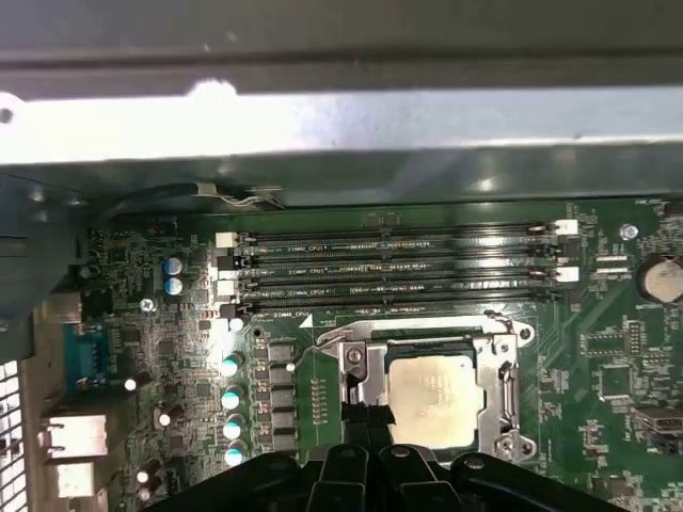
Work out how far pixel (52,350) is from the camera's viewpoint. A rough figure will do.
I'd estimate 0.18 meters.

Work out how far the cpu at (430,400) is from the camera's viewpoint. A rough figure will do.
I'd estimate 0.19 meters.

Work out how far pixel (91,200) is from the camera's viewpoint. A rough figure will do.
I'd estimate 0.15 meters.

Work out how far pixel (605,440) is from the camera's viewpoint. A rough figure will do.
I'd estimate 0.21 meters.

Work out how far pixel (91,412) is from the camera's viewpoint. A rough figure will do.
I'd estimate 0.17 meters.

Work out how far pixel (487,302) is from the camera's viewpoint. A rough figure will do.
I'd estimate 0.20 meters.

